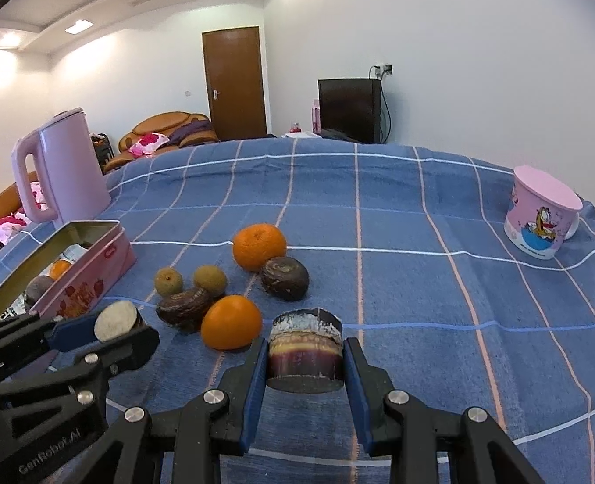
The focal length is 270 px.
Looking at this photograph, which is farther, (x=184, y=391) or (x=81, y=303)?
(x=81, y=303)

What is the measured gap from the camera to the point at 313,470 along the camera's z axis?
0.315 ft

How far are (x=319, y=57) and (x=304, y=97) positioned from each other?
2.005ft

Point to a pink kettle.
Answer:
[61, 166]

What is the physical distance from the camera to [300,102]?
9.192 ft

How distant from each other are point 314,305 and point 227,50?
4509 mm

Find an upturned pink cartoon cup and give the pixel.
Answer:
(540, 219)

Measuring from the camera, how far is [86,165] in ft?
1.208

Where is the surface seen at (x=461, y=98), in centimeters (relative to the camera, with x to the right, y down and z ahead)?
(73.3, -68.6, 93.4)

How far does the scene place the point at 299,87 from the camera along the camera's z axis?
2714 mm

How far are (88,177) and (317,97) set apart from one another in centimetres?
243.7

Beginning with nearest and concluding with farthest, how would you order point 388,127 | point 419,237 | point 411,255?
point 411,255, point 419,237, point 388,127

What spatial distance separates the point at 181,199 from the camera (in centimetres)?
38.5

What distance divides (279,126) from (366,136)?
2536 mm

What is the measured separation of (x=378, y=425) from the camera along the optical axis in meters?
0.061

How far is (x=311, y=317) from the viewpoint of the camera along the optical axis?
0.356 feet

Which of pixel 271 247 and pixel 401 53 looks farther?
pixel 401 53

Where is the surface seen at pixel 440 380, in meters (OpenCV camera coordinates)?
(0.087, 0.081, 0.129)

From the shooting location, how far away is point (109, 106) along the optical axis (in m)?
3.005
